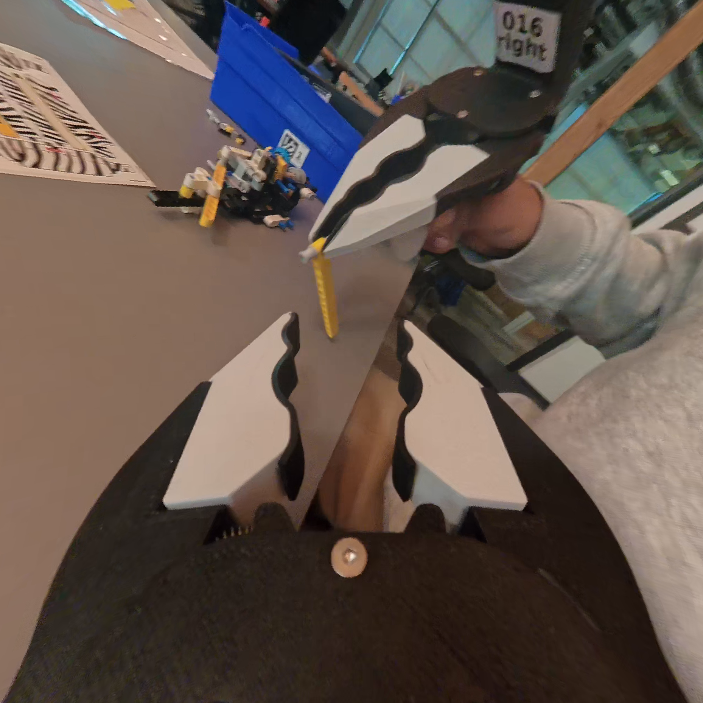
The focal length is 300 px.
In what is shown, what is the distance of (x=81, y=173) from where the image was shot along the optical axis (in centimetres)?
20.8

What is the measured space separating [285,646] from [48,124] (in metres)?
0.335

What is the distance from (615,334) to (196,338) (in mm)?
369

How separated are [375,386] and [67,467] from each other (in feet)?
0.708

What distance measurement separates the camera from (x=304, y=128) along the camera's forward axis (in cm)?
40.7

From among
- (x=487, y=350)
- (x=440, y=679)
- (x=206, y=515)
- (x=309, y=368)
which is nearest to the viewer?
(x=440, y=679)

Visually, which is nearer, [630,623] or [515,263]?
[630,623]

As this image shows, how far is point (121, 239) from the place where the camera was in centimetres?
19.7

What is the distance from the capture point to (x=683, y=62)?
2514 mm

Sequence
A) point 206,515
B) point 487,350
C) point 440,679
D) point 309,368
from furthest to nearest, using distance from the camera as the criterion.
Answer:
1. point 487,350
2. point 309,368
3. point 206,515
4. point 440,679

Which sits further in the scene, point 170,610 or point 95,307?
point 95,307

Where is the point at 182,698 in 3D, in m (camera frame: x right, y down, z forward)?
(-0.020, 0.042, 0.038)

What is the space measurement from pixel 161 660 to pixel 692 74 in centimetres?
451.8

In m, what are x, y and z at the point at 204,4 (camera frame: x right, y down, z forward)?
(-0.963, -2.299, 2.003)

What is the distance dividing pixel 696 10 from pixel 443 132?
10.073ft

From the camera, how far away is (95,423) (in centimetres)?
13.3

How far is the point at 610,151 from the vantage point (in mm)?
4183

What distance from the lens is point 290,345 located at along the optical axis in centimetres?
11.1

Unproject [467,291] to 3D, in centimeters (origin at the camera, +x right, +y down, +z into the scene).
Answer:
(146.8, -76.0, 379.7)

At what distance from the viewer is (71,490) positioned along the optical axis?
0.384 ft

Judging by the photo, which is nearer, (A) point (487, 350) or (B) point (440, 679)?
(B) point (440, 679)

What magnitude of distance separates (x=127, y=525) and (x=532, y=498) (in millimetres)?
80

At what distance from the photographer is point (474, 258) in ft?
0.908
